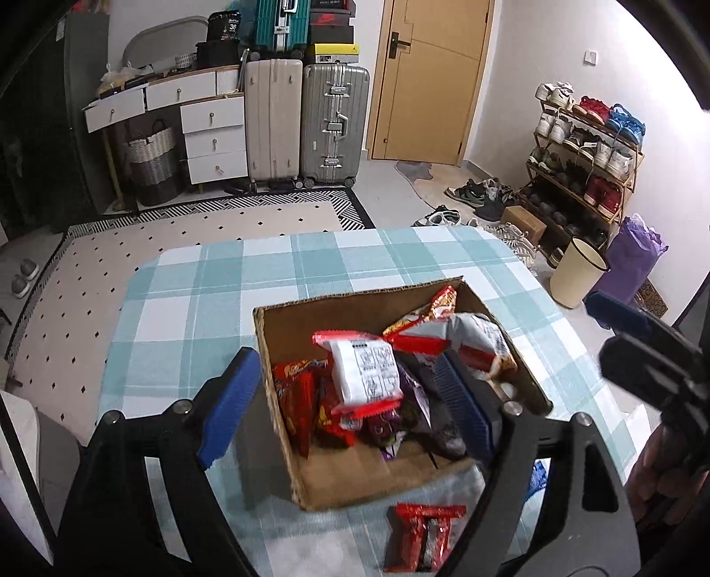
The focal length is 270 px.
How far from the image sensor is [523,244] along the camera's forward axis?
1.631 m

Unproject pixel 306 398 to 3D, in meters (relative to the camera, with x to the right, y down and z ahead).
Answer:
(-0.039, 0.104, 0.234)

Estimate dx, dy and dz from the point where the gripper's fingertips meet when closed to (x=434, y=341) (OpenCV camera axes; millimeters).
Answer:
(78, 16, 111)

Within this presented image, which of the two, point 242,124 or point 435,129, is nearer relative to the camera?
point 242,124

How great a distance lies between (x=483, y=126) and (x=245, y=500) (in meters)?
3.543

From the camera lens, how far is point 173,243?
1.399 metres

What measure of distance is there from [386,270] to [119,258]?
1.688 meters

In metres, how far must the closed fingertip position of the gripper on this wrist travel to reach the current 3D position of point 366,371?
0.103

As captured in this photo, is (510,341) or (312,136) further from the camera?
(312,136)

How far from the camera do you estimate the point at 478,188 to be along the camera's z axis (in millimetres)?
2203

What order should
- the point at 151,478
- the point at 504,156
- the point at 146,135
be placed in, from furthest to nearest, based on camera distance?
the point at 504,156 > the point at 146,135 > the point at 151,478

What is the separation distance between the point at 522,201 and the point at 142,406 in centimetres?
259.4

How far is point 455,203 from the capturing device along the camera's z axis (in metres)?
2.152

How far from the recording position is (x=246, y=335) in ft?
1.201

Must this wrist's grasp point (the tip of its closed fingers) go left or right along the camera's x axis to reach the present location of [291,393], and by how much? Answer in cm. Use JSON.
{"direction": "left", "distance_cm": 5.6}

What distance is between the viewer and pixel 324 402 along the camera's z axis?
23.2cm

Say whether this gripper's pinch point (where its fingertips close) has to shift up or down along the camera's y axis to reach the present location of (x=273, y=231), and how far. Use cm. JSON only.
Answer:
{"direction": "up", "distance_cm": 34.9}

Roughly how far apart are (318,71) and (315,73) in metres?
0.027

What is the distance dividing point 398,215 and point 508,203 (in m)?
1.143

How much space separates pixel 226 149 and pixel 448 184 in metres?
2.027

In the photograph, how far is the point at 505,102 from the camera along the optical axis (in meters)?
2.055

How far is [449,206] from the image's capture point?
2.094 meters

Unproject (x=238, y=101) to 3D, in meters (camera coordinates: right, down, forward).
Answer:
(-0.694, -1.150, 1.331)

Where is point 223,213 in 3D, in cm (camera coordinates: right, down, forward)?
(-81.2, -46.4, 159.7)

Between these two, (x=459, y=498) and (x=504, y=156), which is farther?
(x=504, y=156)

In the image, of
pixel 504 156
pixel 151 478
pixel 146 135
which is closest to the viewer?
pixel 151 478

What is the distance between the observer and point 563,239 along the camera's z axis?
61.79 inches
